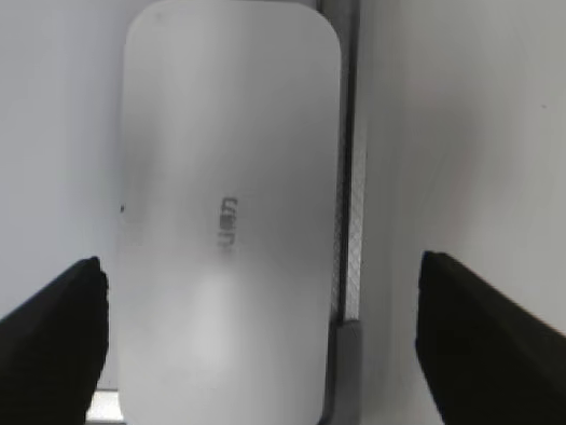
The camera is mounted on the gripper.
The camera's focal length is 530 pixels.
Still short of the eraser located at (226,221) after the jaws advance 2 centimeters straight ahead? yes
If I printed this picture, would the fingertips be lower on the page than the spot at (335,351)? no
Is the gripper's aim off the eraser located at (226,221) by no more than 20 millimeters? yes
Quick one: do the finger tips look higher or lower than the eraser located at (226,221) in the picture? lower
